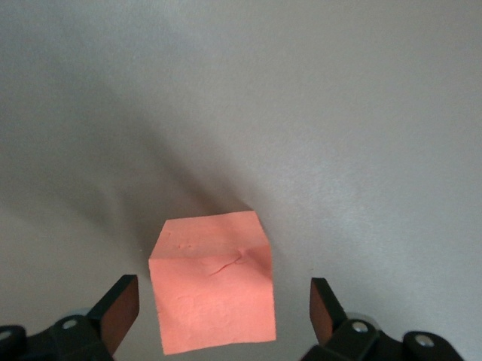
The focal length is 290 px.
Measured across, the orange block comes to 5.4 centimetres.
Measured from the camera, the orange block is 13.3 centimetres away.
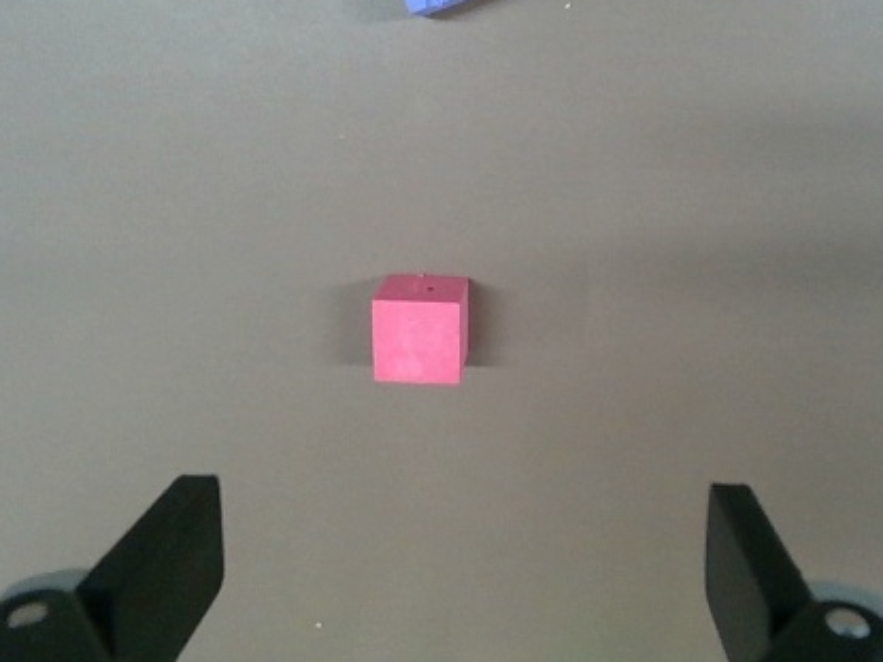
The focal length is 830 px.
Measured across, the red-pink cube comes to 6.6 centimetres.
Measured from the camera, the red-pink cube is 55.5 centimetres away.
